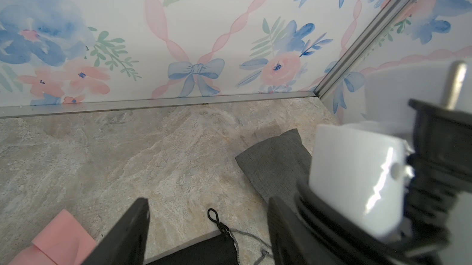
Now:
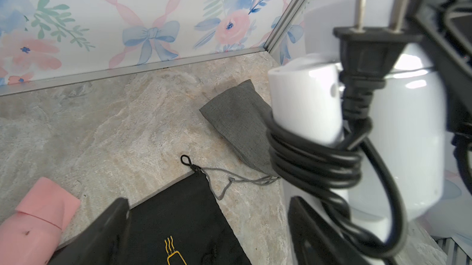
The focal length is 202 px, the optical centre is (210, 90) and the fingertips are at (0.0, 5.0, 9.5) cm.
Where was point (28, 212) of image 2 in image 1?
[42, 249]
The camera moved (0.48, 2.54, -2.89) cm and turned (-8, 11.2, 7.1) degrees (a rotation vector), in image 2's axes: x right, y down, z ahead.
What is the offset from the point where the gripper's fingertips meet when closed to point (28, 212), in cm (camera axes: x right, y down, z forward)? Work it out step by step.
Match in image 1: (42, 249)
Lens distortion: small
With the camera's turn undone = (42, 249) rotated by (8, -11.2, -7.1) degrees = (10, 254)
Shift in y = 254 - 212 = 42 px
Pixels from centre = 254 - 90 = 164 px
Depth = (focal length * move down - pixels from centre * move ahead) / shift = (202 * 2.54 - 164 * (-2.89)) / 42 = (513.08 - (-473.96)) / 42 = 987.04 / 42 = 23.5 cm
Right of the camera: about -21.3 cm
Down from the camera: about 13.4 cm
Offset = (right, down, depth) - fingertips = (-21.3, 13.4, 23.5) - (0.0, 5.0, 9.5) = (-21.3, 8.4, 14.0) cm
If I closed now, would that point be between the fingertips? no
